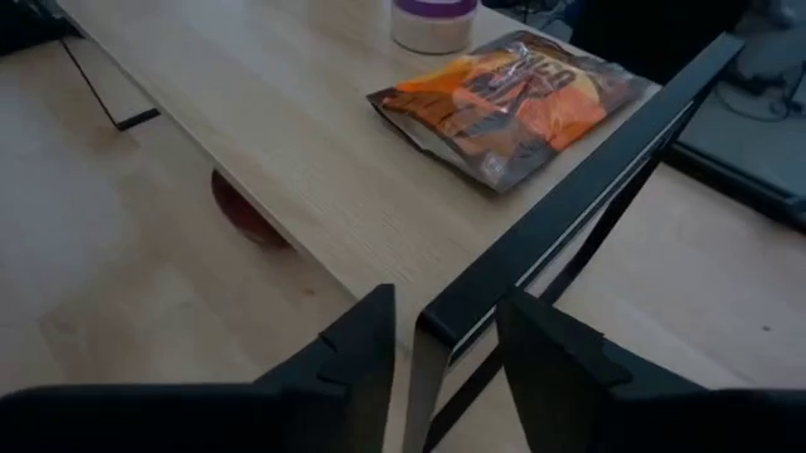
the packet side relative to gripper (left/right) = right
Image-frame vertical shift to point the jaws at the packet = up
